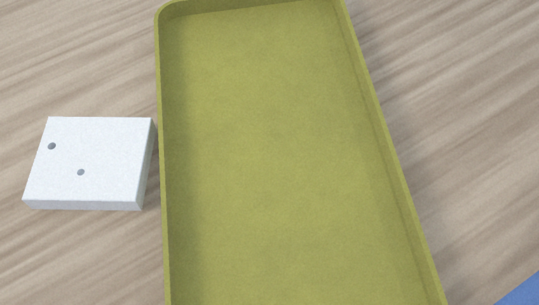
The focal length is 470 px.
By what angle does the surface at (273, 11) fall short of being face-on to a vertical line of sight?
Approximately 0 degrees

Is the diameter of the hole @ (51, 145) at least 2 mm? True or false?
True

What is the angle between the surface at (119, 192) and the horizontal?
Approximately 0 degrees

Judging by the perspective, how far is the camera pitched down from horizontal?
Approximately 59 degrees

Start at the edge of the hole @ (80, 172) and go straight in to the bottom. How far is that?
Approximately 3 mm

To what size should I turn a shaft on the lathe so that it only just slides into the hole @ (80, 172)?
Approximately 4 mm

